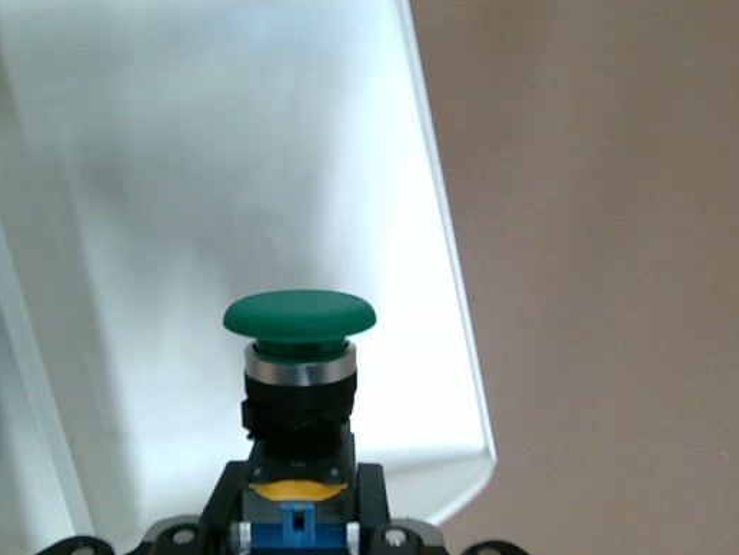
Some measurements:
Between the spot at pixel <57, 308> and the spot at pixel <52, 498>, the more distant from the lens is the spot at pixel <57, 308>.
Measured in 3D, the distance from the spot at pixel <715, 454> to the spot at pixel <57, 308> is 38.5 centimeters.
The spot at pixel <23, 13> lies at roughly 21.9 centimeters from the camera.
